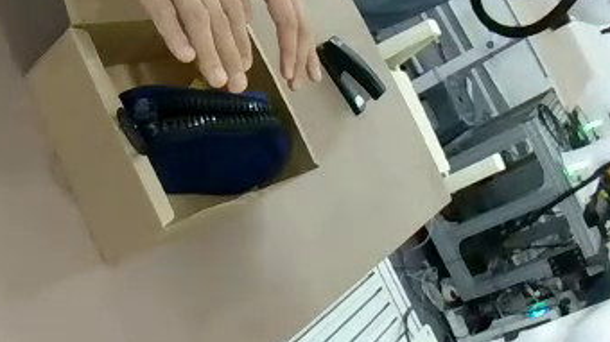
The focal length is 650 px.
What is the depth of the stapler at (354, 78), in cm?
100.3
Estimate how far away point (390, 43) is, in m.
1.427
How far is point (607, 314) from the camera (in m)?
0.757
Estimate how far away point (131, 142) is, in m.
0.499
